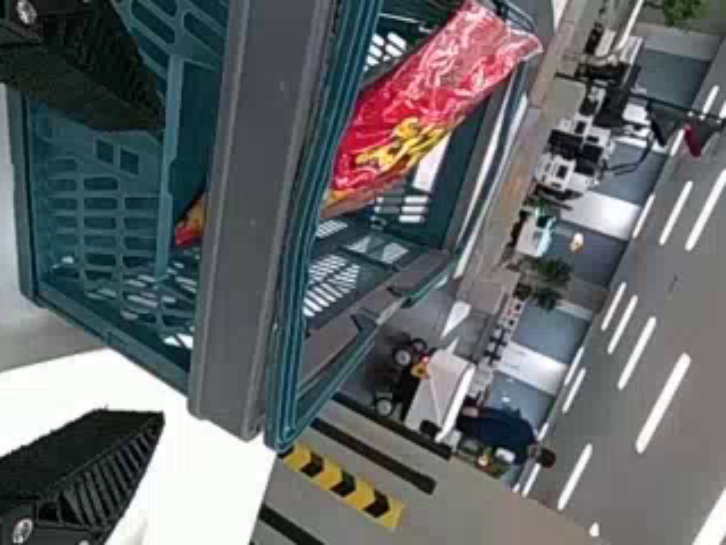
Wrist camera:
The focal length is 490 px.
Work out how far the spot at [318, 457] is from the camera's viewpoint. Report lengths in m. 2.54
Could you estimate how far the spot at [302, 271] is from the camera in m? 0.17
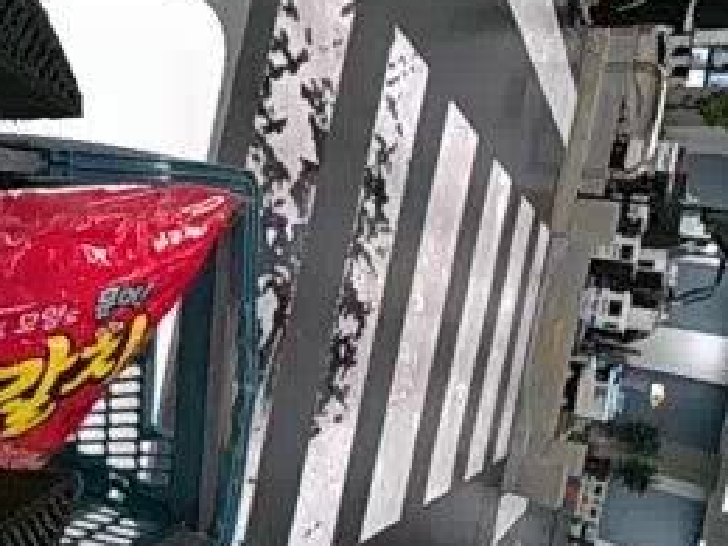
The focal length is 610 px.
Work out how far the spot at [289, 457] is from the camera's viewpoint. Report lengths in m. 2.21
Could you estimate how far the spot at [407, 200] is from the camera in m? 2.81
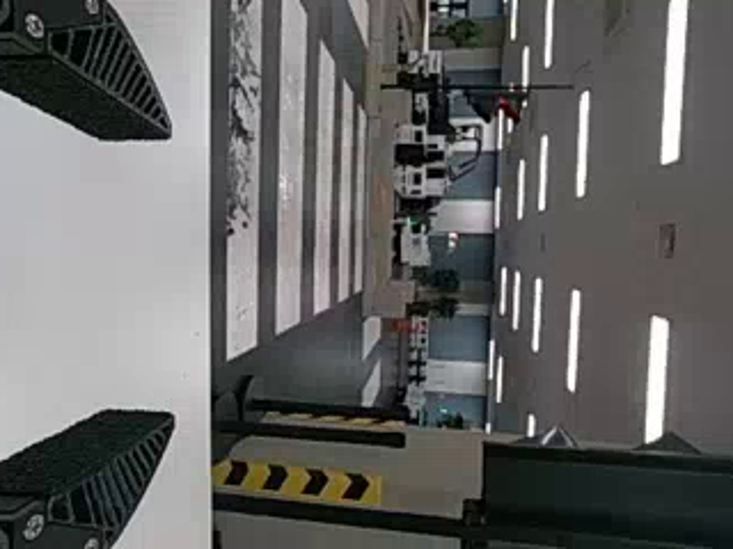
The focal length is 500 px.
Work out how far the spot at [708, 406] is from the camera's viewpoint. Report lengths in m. 3.13
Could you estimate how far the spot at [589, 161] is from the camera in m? 5.82
